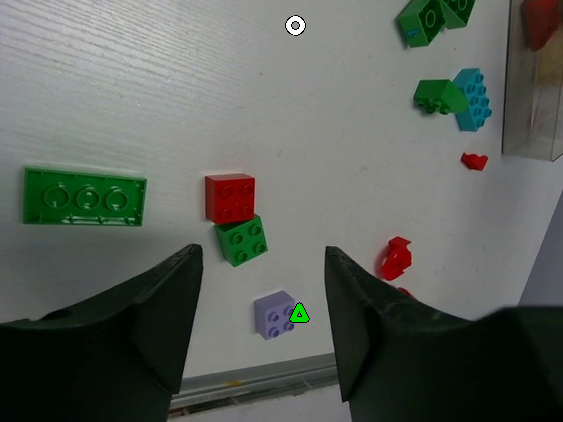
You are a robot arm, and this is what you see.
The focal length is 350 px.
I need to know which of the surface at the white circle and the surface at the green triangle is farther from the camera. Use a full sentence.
Of the surface at the white circle and the surface at the green triangle, the camera is farther from the surface at the green triangle.

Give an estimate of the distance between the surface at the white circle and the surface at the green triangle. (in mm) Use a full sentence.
The actual distance between the surface at the white circle and the surface at the green triangle is close to 255 mm.

